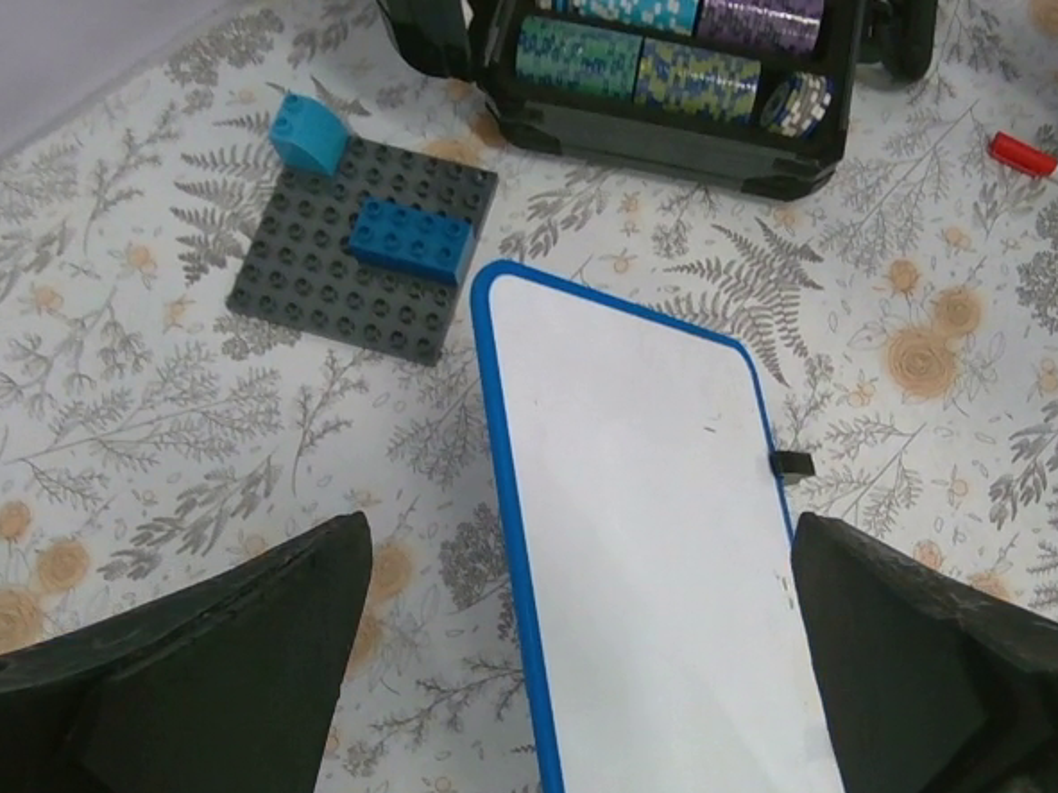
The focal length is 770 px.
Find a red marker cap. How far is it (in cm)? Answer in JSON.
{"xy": [1012, 153], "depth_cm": 48.4}
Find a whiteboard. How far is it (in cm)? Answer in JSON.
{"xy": [686, 756], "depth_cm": 28.2}
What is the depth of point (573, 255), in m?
0.468
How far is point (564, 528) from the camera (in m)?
0.260
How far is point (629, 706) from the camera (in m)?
0.263
